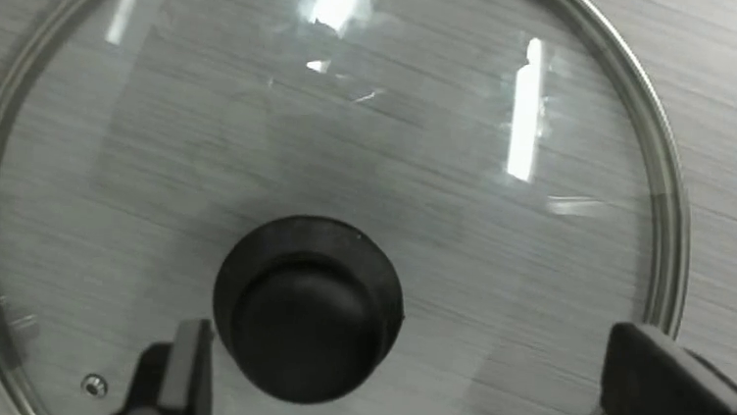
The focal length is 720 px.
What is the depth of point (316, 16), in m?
0.236
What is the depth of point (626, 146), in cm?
24.0
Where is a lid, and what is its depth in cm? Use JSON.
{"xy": [327, 142], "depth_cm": 24.8}
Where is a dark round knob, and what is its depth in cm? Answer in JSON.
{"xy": [310, 296], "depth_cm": 20.7}
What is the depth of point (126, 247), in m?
0.267
